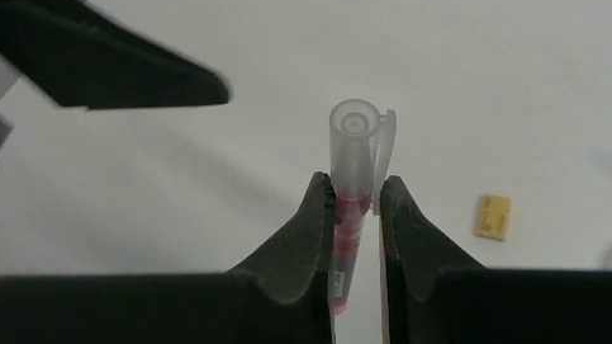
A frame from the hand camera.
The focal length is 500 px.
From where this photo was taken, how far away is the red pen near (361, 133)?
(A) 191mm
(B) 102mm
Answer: (B)
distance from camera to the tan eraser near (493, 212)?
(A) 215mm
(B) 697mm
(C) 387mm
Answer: (C)
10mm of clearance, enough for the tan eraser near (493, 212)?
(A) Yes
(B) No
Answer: (B)
